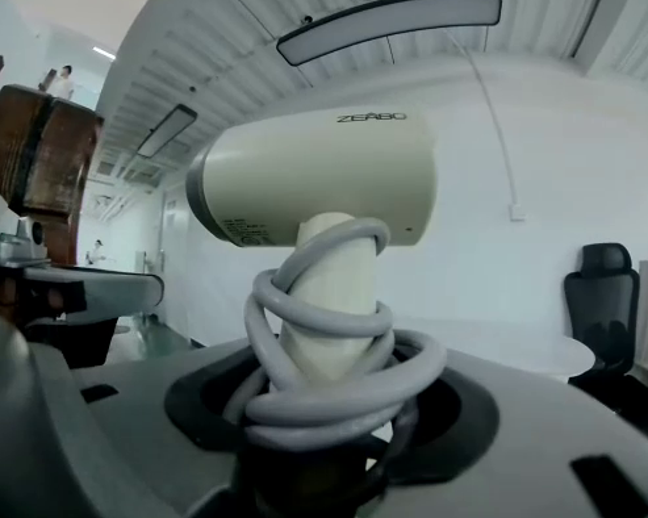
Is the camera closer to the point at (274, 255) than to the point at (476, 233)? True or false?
False.
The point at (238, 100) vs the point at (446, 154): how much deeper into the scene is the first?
Around 0.79 metres.
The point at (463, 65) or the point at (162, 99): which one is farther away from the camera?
The point at (162, 99).
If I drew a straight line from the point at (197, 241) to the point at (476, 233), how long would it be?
Around 3.12 metres.
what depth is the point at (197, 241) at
Around 2.56 metres.
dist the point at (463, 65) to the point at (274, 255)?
Around 2.51 metres.
